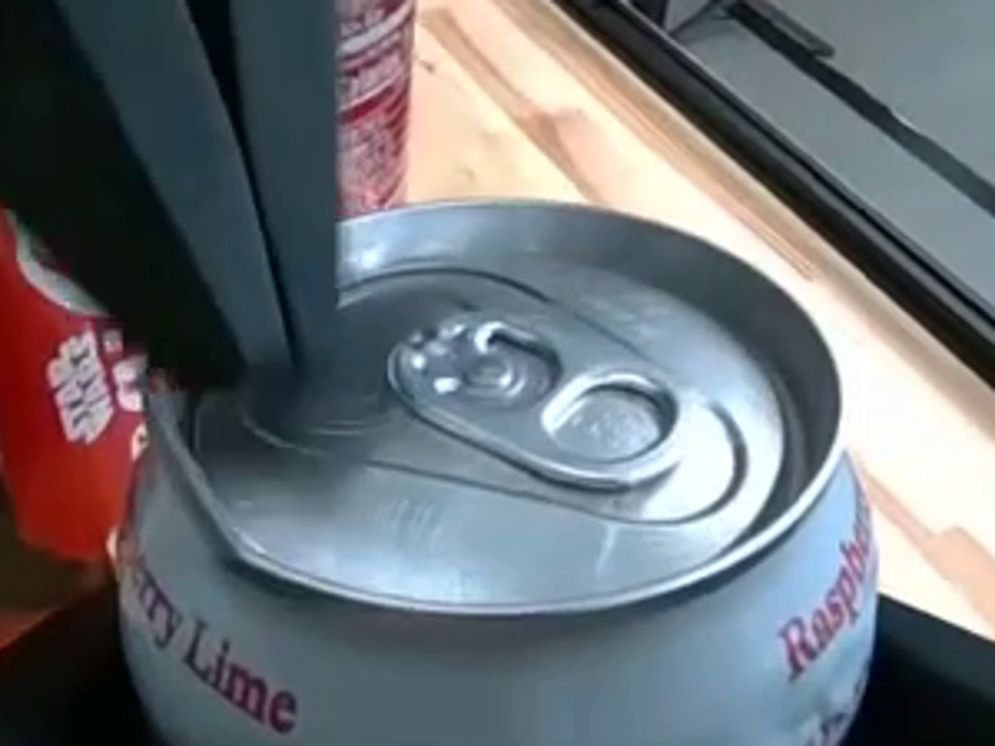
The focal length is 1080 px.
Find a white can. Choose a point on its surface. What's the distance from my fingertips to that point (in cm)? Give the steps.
Where the fingertips would meet: at (512, 618), depth ≈ 10.9 cm
White can: at (495, 565), depth ≈ 7.5 cm
Forward = object depth - fingertip depth = 7.5 - 10.9 = -3.4 cm
Right of the fingertips ≈ -0.4 cm
Down from the fingertips ≈ -0.9 cm
Distance = sqrt(forward^2 + right^2 + down^2) = sqrt((-3.4)^2 + (-0.4)^2 + (-0.9)^2) = 3.5 cm
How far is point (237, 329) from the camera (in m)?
0.080
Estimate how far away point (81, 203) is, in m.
0.085
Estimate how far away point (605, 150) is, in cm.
61.1
